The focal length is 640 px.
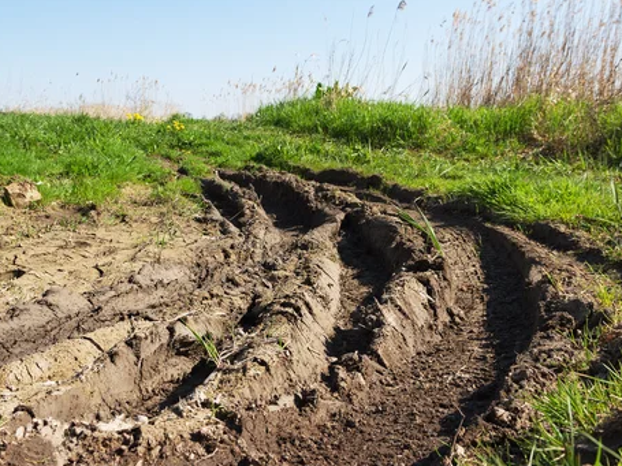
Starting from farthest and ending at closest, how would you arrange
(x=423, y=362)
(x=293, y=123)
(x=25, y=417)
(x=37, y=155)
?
1. (x=293, y=123)
2. (x=37, y=155)
3. (x=423, y=362)
4. (x=25, y=417)

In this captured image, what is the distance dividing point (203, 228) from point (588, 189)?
3465mm

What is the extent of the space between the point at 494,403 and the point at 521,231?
9.29 ft

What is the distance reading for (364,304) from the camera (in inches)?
164

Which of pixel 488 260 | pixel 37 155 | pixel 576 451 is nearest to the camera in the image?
pixel 576 451

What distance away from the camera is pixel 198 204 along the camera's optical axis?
6286 mm

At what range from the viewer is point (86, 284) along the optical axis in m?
4.06

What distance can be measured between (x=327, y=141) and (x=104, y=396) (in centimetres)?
699

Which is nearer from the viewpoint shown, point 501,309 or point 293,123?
point 501,309

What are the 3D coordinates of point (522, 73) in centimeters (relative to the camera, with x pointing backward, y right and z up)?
(-1007, 329, 249)

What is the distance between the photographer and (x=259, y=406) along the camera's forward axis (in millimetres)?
2845

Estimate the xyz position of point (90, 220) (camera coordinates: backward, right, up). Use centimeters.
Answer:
(-539, -189, 11)

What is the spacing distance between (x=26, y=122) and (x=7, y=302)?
5855mm

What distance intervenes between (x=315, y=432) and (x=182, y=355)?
91 cm

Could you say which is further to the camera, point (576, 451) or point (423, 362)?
point (423, 362)

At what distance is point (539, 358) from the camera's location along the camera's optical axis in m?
3.03

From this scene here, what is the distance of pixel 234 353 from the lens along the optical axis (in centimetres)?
321

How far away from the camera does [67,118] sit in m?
10.1

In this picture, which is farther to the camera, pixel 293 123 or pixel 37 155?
pixel 293 123

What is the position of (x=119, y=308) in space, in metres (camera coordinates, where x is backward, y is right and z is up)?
(-3.78, -1.15, -0.45)

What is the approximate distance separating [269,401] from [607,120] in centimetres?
661

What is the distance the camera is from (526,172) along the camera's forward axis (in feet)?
23.0

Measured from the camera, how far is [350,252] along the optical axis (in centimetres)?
523
